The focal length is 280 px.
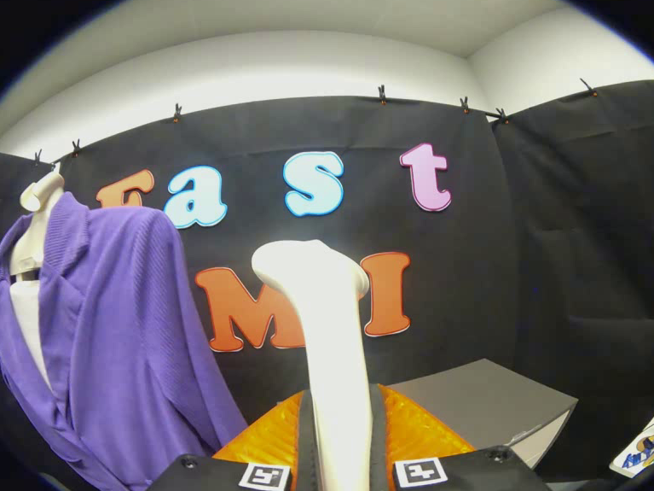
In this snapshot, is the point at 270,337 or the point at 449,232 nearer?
the point at 270,337

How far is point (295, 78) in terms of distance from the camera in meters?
1.272

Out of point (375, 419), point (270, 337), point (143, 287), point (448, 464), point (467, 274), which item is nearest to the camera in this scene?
point (448, 464)

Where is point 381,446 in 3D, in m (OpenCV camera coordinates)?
(0.018, 0.077, 0.070)

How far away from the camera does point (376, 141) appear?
3.335 ft

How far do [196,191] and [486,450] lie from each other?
1047mm

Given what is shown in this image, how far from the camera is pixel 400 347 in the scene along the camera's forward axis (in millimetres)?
932

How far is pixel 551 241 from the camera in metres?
0.897

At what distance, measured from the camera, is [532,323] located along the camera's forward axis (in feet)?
3.082

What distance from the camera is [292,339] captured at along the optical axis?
895 millimetres

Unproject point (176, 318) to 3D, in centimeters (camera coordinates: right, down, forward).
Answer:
(-15.8, 8.1, 25.0)

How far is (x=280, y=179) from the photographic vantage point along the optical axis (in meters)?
0.950

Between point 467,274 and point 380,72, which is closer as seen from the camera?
point 467,274

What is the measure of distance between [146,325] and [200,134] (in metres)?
1.002

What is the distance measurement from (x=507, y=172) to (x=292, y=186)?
3.311 feet

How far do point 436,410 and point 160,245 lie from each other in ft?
1.800

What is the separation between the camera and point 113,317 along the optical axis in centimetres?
20.9

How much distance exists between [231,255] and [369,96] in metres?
0.943

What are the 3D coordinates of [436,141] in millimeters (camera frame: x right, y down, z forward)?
(456, -527, 1058)

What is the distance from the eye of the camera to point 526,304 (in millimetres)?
982

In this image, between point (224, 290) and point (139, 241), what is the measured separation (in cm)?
67.6

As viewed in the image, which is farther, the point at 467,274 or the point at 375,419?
the point at 467,274

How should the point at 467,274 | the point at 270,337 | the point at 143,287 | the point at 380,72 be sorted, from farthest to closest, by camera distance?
the point at 380,72 > the point at 467,274 > the point at 270,337 > the point at 143,287
